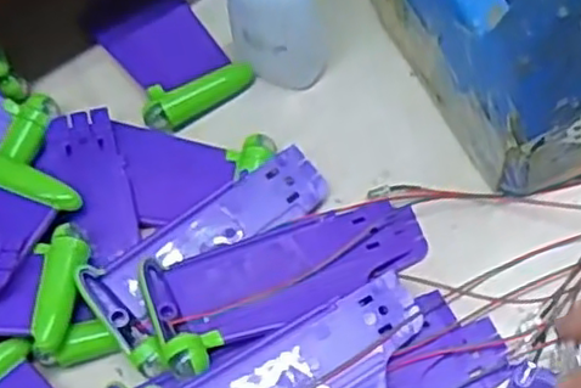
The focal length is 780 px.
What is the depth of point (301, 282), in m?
0.256
